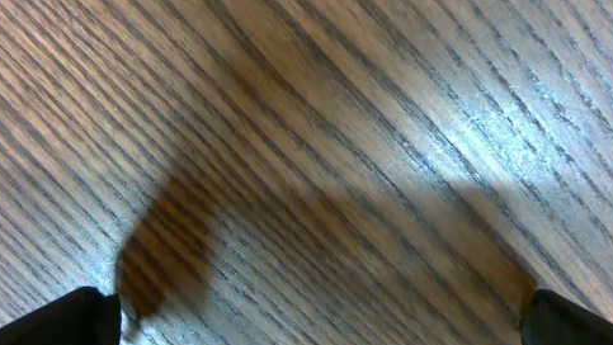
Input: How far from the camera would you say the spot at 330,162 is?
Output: 92 mm
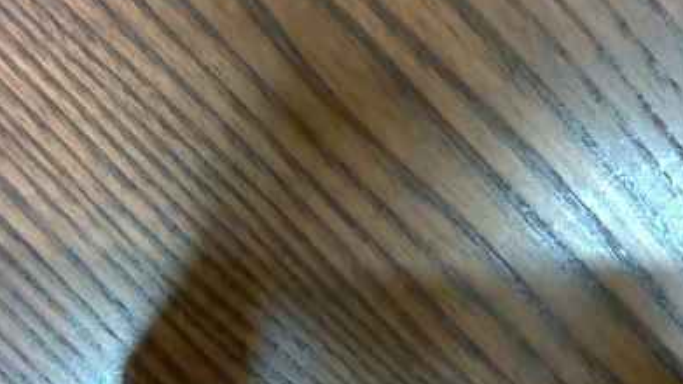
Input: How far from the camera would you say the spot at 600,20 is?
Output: 82 mm
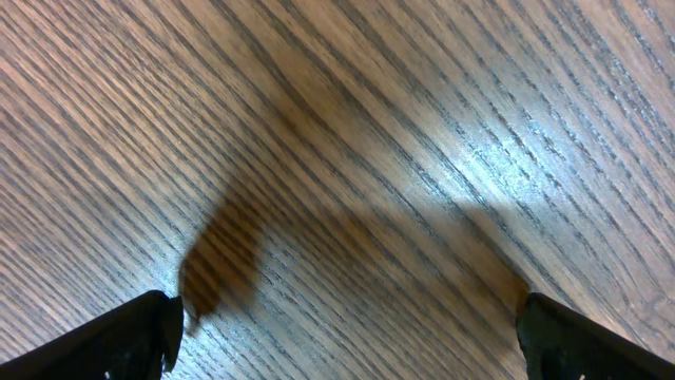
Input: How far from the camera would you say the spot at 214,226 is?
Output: 97 mm
